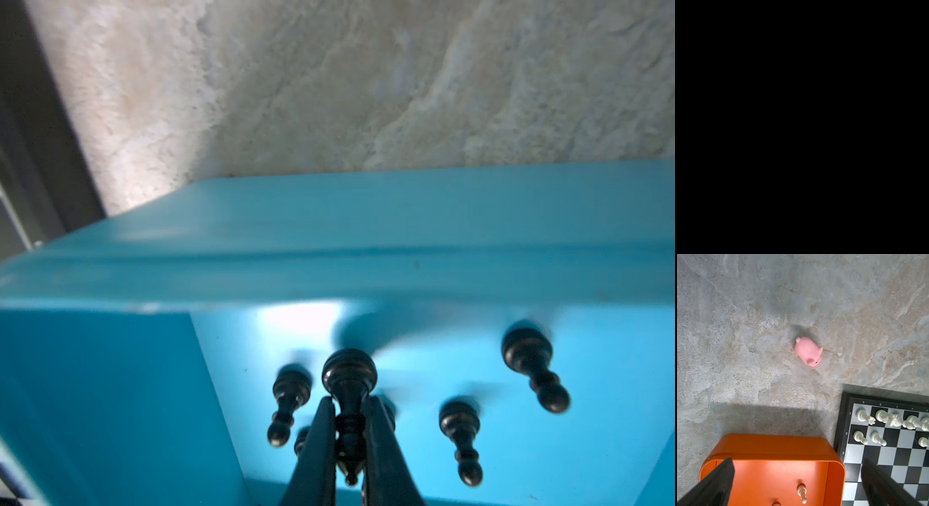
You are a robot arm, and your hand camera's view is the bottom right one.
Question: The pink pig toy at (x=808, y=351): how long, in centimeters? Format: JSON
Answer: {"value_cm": 4.4}

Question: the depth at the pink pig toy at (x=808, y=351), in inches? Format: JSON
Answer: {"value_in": 7.9}

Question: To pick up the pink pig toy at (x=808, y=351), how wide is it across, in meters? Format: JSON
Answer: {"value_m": 0.031}

